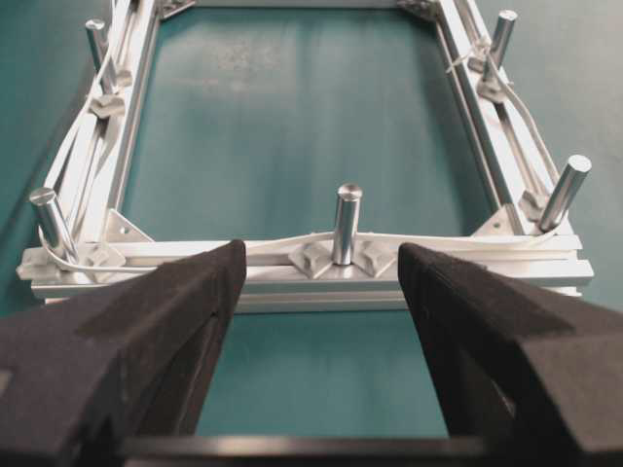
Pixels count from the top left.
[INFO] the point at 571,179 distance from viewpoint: 0.33 metres
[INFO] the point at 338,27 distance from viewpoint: 0.56 metres
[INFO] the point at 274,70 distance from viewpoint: 0.51 metres
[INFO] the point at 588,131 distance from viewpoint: 0.47 metres
